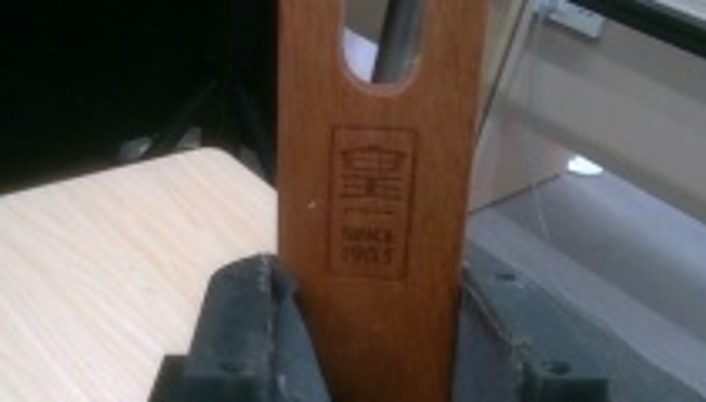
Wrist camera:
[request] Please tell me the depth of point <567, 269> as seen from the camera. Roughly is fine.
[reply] 2.1 m
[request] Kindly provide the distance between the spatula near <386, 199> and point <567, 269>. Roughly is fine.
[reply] 2.1 m
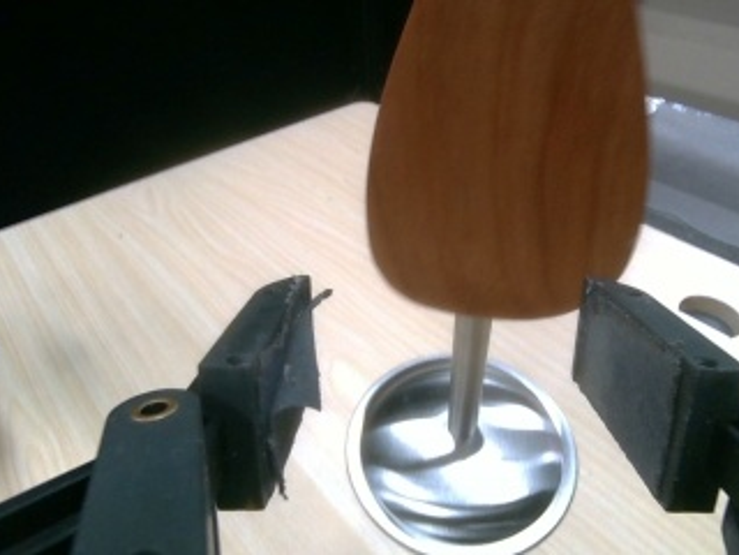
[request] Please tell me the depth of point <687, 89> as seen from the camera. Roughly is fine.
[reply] 1.5 m
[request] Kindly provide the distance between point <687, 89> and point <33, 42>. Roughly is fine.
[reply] 1.6 m
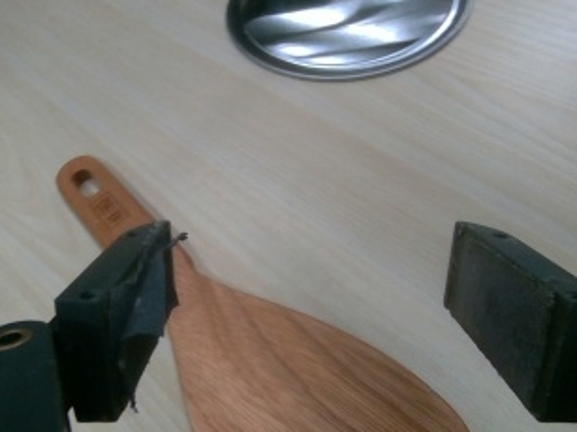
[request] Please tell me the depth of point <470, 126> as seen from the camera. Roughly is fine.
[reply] 0.2 m
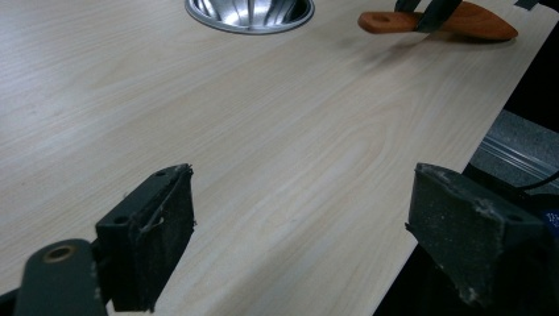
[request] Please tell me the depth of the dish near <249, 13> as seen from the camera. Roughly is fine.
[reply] 0.3 m
